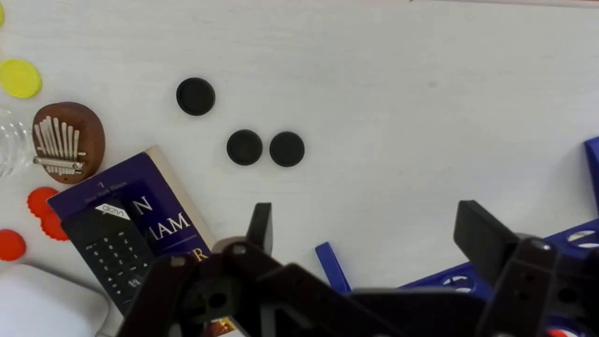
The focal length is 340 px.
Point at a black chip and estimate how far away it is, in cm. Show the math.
Location: (196, 96)
Opposite edges: (176, 96), (215, 96)
Span in pixels = 215 - 176 = 39 px
Physical span: about 3.2 cm
Distance = focal length * physical span / span in pixels = 340 * 3.2 / 39 = 27.9 cm
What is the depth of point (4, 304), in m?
0.29
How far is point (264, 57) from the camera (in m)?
0.29
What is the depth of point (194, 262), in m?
0.11
